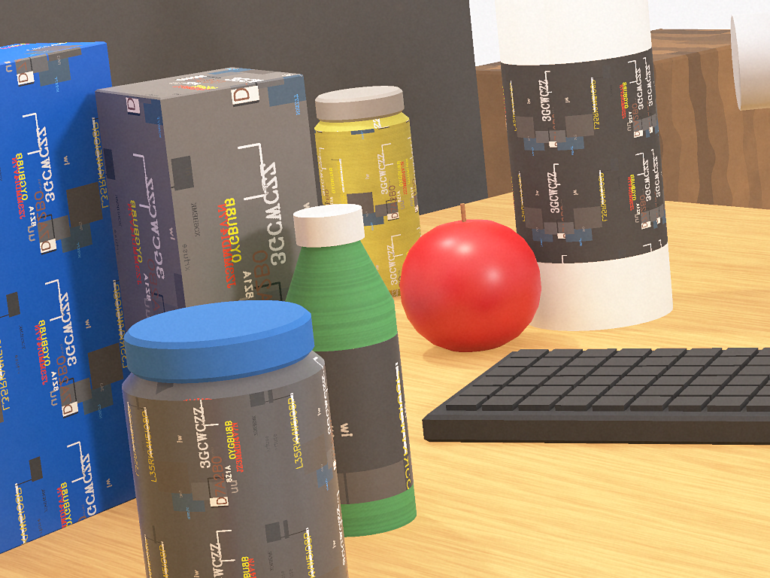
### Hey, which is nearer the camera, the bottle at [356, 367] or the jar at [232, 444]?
Pretty sure it's the jar.

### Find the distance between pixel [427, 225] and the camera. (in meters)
Somewhere near 1.80 m.

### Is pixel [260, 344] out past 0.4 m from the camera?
Yes

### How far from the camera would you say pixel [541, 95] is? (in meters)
Its depth is about 1.38 m.

